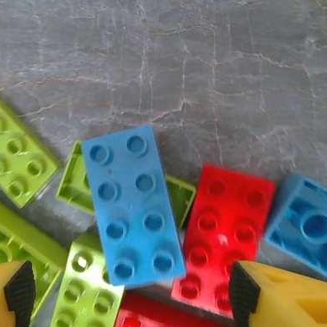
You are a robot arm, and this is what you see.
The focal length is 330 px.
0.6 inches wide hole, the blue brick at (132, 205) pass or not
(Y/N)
N

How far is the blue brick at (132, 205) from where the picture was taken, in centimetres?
Depth: 13.6 centimetres.

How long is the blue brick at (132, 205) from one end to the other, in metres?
Maybe 0.064 metres.

